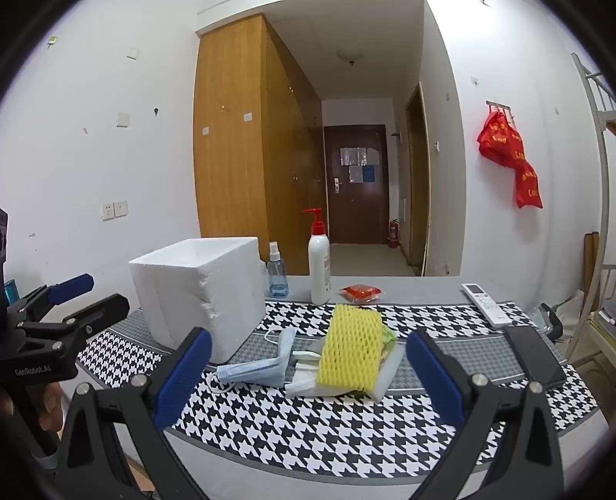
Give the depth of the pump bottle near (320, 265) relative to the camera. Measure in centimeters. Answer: 46.4 cm
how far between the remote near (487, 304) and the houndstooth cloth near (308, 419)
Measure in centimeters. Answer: 40.8 cm
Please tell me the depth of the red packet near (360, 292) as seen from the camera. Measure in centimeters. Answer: 48.6 cm
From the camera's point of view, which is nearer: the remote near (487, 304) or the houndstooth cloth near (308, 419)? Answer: the houndstooth cloth
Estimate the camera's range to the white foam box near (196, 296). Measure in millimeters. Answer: 282 mm
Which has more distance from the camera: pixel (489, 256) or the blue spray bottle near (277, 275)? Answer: pixel (489, 256)
